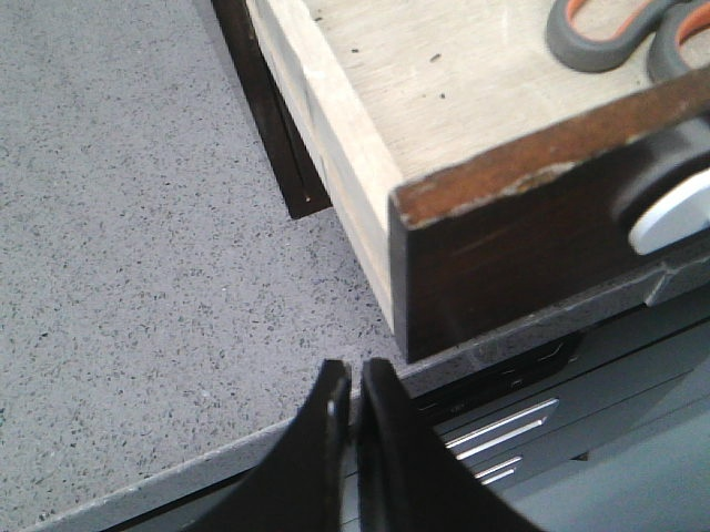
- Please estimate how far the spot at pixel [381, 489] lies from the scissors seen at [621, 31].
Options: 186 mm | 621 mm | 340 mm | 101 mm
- 186 mm
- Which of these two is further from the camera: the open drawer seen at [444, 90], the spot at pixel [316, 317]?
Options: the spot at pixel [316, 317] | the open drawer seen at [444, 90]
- the spot at pixel [316, 317]
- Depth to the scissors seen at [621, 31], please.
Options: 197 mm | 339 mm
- 197 mm
